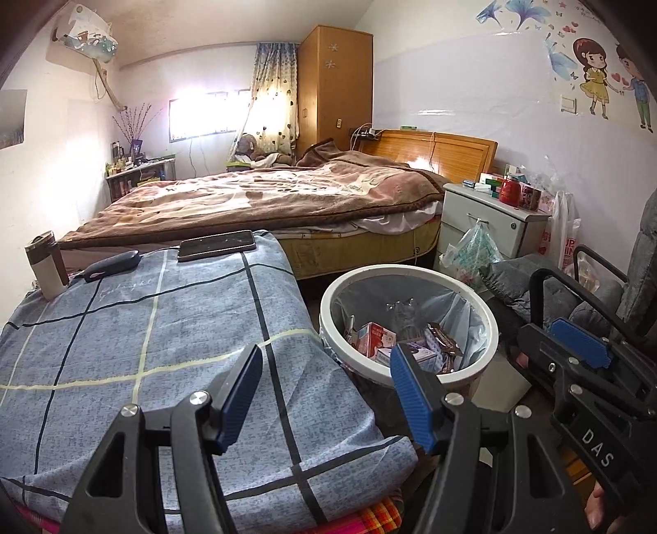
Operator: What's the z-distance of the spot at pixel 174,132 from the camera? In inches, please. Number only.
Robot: 81.8
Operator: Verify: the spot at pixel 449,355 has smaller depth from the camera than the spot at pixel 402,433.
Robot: No.
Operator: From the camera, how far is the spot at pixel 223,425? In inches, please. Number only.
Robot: 2.5
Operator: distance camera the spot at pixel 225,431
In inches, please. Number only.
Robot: 2.5
